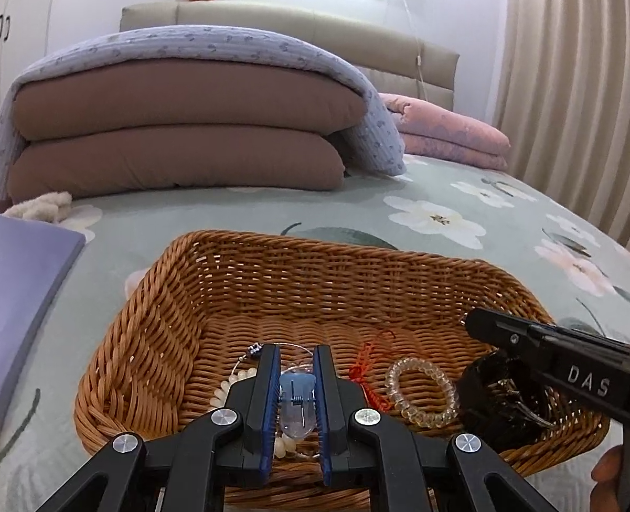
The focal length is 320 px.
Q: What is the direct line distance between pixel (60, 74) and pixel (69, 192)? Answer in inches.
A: 7.8 in
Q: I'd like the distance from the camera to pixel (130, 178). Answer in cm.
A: 44.2 cm
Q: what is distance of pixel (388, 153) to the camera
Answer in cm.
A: 66.0 cm
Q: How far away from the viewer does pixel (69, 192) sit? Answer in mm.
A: 403 mm
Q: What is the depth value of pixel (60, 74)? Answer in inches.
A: 12.8 in
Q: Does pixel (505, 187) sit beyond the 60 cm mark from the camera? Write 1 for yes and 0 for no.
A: 1
